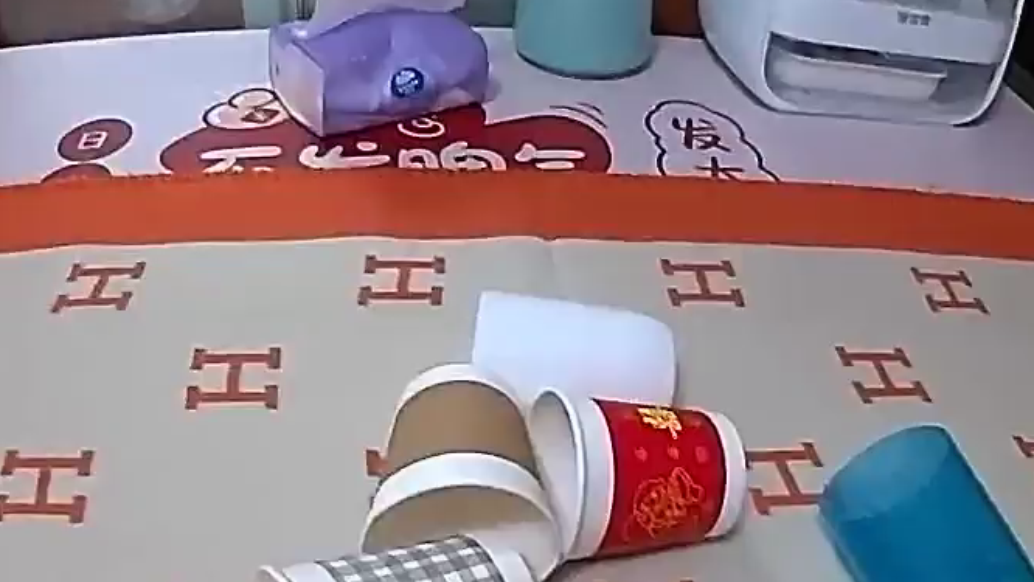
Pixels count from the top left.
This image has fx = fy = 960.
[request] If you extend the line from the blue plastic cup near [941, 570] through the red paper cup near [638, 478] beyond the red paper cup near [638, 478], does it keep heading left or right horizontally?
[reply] left
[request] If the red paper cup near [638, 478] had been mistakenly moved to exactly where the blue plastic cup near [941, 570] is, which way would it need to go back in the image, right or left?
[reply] left
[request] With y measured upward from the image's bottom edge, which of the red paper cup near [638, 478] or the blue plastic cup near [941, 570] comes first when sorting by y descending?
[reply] the red paper cup
